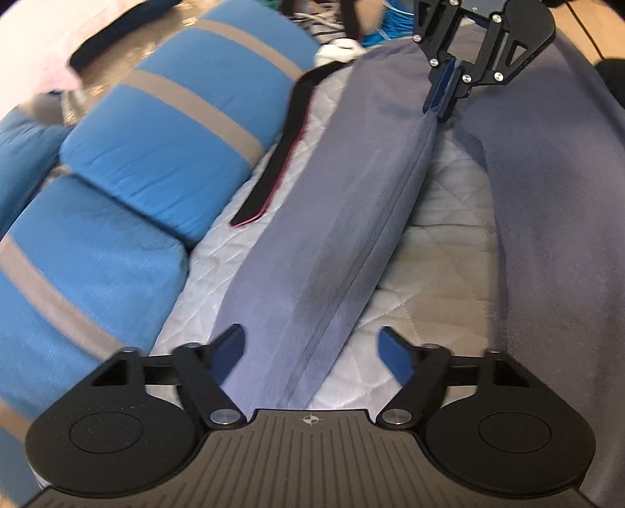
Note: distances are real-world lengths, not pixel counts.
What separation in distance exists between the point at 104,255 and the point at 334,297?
34.0cm

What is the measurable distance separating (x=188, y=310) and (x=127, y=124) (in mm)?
323

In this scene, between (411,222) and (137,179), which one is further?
(137,179)

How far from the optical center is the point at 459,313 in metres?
0.158

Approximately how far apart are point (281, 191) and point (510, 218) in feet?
1.005

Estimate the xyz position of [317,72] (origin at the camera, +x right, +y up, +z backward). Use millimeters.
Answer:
(15, 392, -504)

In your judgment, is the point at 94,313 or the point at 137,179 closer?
the point at 94,313

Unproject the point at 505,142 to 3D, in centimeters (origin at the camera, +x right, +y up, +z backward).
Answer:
(13.8, 8.6, -15.9)

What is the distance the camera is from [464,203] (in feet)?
0.652

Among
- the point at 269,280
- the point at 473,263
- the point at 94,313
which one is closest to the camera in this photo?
the point at 473,263

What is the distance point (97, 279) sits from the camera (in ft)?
1.077

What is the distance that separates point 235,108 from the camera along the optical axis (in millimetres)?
454

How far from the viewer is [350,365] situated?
185 mm

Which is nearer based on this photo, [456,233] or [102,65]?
[456,233]

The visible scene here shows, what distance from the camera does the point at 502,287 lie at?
13.7 centimetres

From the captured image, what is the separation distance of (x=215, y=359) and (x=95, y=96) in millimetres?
640

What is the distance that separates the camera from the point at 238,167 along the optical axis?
1.522 feet

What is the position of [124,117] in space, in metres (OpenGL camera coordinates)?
(-0.309, 0.244, -0.366)

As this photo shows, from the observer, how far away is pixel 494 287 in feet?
0.495

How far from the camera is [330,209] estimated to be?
10.67 inches

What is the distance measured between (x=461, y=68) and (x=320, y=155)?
0.213 metres

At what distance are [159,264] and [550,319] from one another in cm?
43.7

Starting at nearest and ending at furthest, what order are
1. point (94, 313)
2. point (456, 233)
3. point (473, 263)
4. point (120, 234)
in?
point (473, 263) → point (456, 233) → point (94, 313) → point (120, 234)
